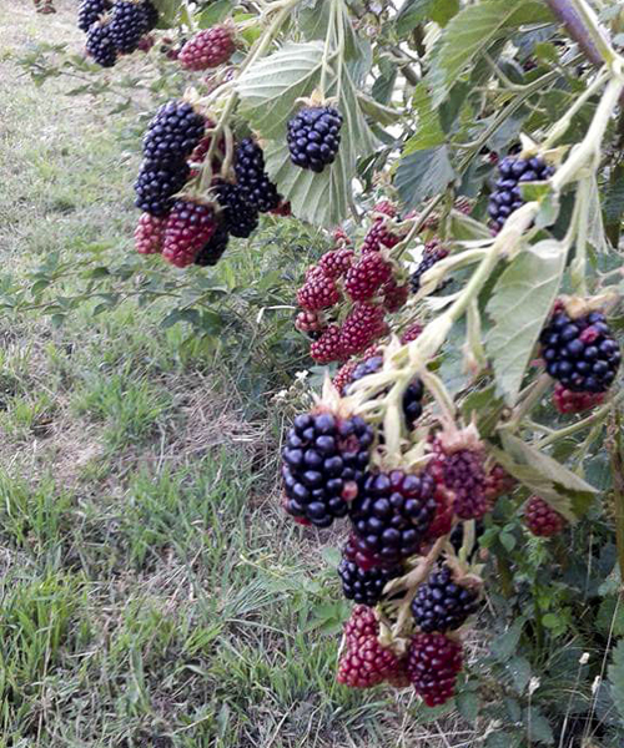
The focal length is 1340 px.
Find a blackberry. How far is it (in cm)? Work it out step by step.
Position in the image: (325, 465)
Endpoints: (310, 520), (337, 417)
Apparent size = sqrt((337 - 310)^2 + (520 - 417)^2) = 106 px
Physical size ≈ 2.8 cm
Distance = focal length * physical size / apparent size = 1340 * 2.8 / 106 = 35.4 cm
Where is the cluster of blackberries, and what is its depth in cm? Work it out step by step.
Position in the image: (195, 216)
Endpoints: (174, 101), (212, 264)
Apparent size = sqrt((212 - 174)^2 + (264 - 101)^2) = 167 px
Physical size ≈ 6.3 cm
Distance = focal length * physical size / apparent size = 1340 * 6.3 / 167 = 50.6 cm
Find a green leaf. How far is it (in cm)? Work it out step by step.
Position in the image: (522, 312)
Endpoints: (498, 389), (546, 239)
Apparent size = sqrt((546 - 498)^2 + (389 - 239)^2) = 157 px
Physical size ≈ 4.1 cm
Distance = focal length * physical size / apparent size = 1340 * 4.1 / 157 = 35.0 cm
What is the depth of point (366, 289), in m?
0.590
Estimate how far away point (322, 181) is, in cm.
52.1
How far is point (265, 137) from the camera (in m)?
0.499
